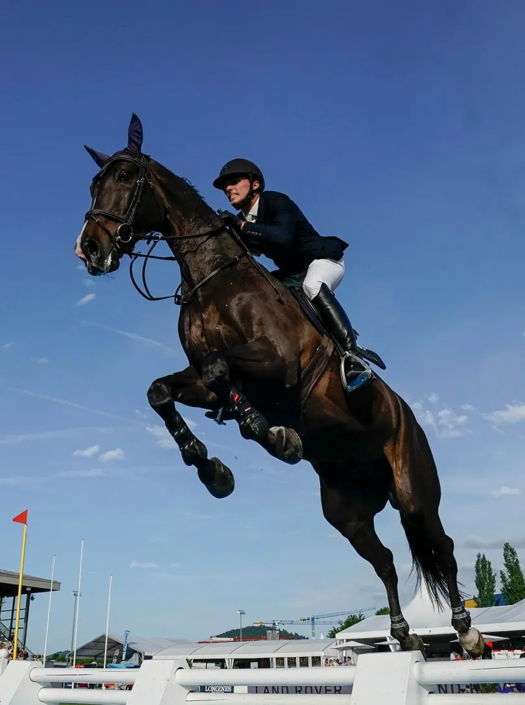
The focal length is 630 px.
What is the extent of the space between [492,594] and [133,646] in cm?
3398

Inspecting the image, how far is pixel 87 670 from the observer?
3.74 m

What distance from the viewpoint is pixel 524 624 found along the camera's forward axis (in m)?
16.4

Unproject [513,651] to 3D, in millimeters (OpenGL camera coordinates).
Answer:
(6139, -7314, -15367)

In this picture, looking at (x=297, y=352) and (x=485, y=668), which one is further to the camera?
(x=297, y=352)

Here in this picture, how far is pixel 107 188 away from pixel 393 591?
417cm

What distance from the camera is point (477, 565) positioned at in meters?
55.9

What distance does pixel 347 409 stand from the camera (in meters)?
4.96

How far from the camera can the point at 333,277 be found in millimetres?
5203

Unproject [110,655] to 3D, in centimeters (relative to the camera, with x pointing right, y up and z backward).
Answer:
(-866, -1726, -3572)

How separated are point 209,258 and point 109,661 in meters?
37.9

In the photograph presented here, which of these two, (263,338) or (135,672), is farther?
(263,338)

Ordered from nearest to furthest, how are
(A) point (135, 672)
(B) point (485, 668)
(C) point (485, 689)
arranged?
(B) point (485, 668) → (A) point (135, 672) → (C) point (485, 689)

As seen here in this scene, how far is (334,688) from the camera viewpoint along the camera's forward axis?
195 inches

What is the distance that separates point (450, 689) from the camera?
5766 mm

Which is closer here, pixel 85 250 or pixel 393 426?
pixel 85 250

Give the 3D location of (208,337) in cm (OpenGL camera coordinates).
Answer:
(-40, 11, -462)

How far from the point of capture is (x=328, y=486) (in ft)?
18.8

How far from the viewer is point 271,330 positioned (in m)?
4.61

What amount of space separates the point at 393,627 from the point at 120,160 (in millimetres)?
4366

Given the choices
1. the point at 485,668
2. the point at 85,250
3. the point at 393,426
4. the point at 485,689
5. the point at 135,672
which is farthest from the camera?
the point at 485,689

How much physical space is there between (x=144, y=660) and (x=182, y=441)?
1482 millimetres

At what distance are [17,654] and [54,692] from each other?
14534 mm
